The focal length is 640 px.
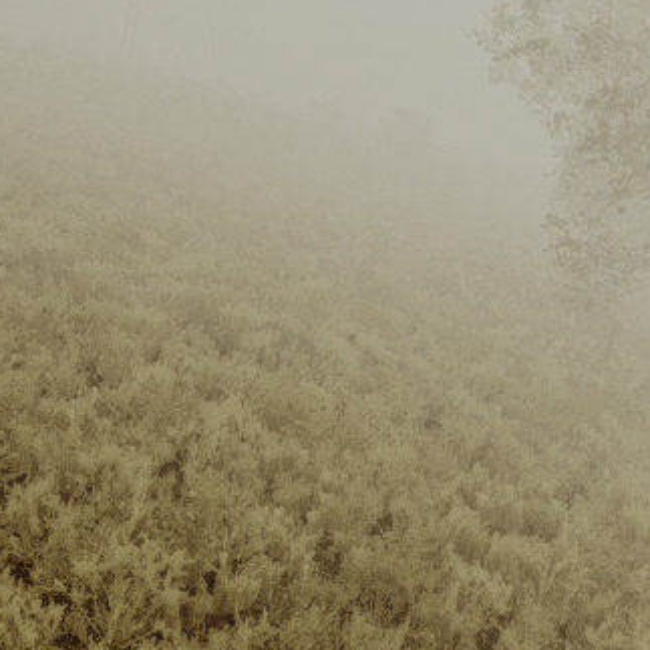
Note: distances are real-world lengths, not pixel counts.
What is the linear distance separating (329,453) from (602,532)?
277 cm

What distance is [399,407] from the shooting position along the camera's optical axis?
25.4ft

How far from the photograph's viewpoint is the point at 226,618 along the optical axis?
493cm

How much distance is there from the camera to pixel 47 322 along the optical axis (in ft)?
25.9

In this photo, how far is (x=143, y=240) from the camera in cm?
1097

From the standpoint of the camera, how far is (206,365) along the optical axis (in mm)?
7505

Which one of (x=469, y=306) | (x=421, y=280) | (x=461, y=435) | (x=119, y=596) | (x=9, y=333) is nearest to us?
(x=119, y=596)

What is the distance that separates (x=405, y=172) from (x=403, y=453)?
2457 centimetres

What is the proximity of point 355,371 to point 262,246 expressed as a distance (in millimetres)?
4843

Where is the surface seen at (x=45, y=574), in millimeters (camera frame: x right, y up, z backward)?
(-1791, -1564, -4560)

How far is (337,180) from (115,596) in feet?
66.4

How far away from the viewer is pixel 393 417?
7696 millimetres

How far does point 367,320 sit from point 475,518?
4.48 metres

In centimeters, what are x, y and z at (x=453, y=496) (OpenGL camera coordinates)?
(128, -162, -653)

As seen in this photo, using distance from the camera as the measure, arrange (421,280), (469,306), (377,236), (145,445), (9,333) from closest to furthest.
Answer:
(145,445)
(9,333)
(469,306)
(421,280)
(377,236)

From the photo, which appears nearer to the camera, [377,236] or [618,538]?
[618,538]

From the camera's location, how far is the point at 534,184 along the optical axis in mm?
34753

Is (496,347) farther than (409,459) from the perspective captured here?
Yes

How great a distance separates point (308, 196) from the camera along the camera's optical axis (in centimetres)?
1879

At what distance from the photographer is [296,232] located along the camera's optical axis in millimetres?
14067

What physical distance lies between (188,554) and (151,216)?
30.9 feet

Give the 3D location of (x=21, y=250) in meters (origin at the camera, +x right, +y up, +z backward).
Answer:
(-4.15, 1.09, -9.06)

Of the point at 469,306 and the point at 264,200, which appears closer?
the point at 469,306
